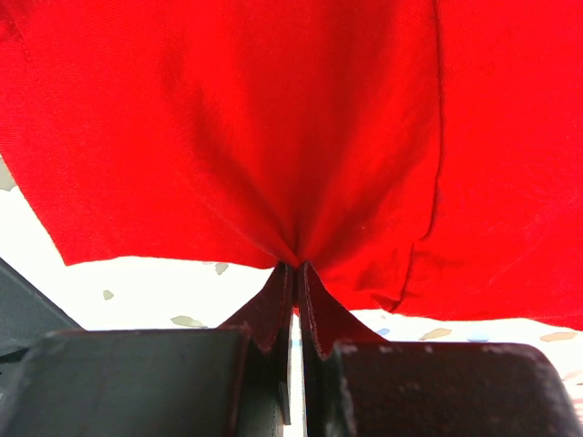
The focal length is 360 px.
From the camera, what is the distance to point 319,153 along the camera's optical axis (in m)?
0.120

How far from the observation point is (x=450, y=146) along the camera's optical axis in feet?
0.390

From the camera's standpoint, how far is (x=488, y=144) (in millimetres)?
118

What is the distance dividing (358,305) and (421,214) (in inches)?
2.31

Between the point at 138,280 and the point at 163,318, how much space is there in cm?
3.3

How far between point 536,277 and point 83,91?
0.191m

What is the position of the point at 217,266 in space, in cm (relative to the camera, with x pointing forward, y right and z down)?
(16.3, -3.7, 1.9)

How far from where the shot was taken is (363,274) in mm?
151

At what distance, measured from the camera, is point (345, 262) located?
14.2 cm

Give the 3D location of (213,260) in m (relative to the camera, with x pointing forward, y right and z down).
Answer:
(0.158, -0.037, 0.016)

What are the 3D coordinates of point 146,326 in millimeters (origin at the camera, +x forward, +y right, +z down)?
(201, -86, 58)

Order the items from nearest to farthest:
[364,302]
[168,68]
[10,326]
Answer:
[168,68] → [364,302] → [10,326]

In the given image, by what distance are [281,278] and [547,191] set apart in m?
0.099

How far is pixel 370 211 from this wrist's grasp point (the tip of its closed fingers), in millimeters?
40

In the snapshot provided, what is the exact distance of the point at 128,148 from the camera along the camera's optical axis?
0.395ft

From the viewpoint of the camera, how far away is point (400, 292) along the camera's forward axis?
160mm

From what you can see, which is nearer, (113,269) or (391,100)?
(391,100)

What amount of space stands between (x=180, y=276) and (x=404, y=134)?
0.117 m

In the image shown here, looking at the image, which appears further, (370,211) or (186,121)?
(370,211)

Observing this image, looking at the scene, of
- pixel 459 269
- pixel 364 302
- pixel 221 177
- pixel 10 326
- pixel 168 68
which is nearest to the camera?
pixel 168 68

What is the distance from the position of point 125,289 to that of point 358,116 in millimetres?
140

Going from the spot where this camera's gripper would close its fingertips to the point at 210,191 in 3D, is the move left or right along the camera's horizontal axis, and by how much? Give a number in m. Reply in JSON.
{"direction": "left", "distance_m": 0.030}

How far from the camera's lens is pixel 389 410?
1.17 inches

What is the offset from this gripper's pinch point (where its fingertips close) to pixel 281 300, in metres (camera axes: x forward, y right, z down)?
(-0.052, -0.003, 0.003)

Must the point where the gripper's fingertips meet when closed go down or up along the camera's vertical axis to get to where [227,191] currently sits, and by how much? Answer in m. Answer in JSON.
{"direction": "up", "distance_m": 0.029}

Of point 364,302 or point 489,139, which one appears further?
point 364,302

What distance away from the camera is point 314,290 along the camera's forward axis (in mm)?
106
